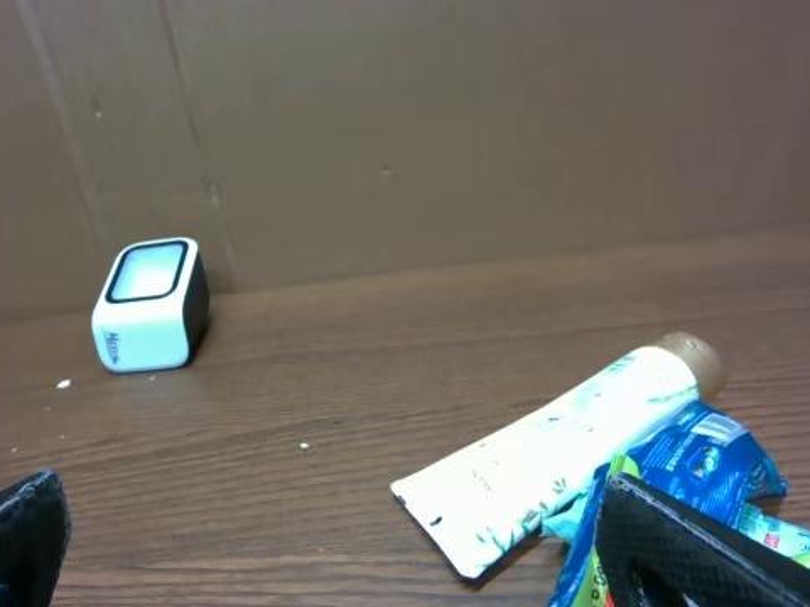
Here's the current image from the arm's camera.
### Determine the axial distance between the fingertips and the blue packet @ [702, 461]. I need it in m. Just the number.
0.127

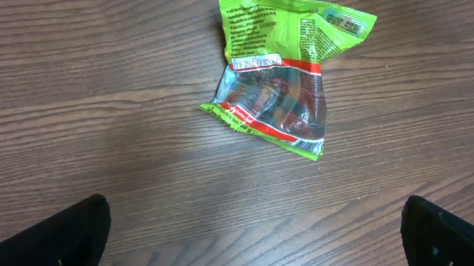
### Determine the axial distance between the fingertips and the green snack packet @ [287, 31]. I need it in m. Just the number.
0.184

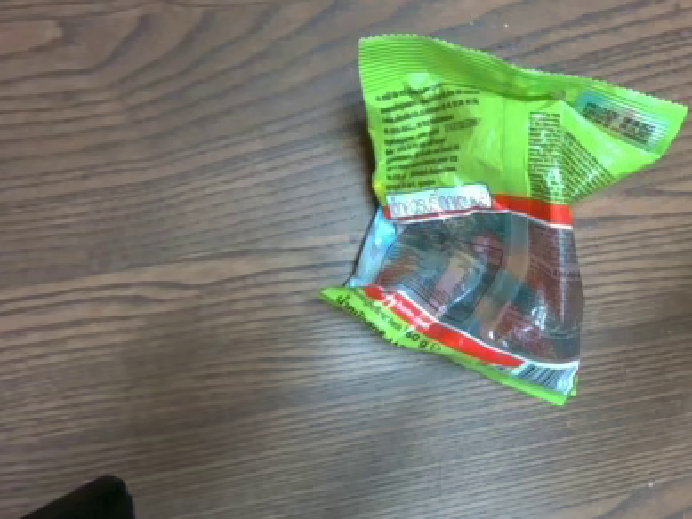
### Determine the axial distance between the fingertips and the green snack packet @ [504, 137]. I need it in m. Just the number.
0.184

